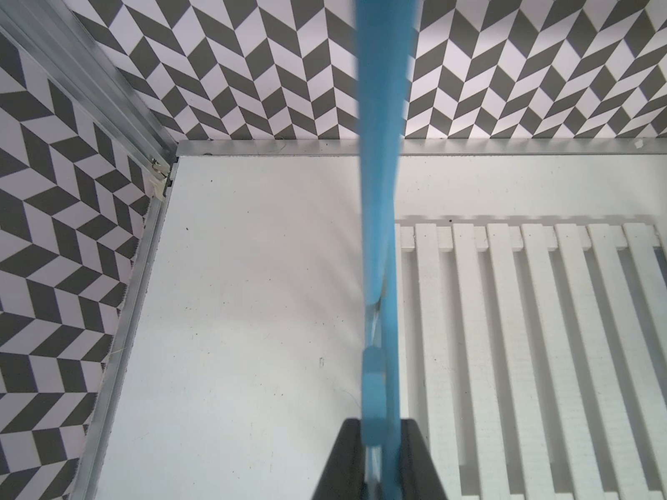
Where along the depth axis is the point at x=501, y=254, counting from the camera (cm)? Return JSON. -> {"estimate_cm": 25.9}
Does the point at x=649, y=147 appear closer to the camera than the point at x=55, y=350 in this picture? Return JSON. -> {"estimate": false}
Camera-to-point at x=42, y=44 range (cm)? Return JSON. -> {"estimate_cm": 24.5}
If I drew a straight line from the point at x=414, y=265 to the point at x=42, y=44, how long would it be (cm)? Return JSON. -> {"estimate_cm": 34.5}
What's the depth of the point at x=573, y=254 in this frame (cm)? Return JSON. -> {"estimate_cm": 25.1}
Camera distance of the point at x=414, y=265 (cm)? Return JSON. -> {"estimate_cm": 26.4}
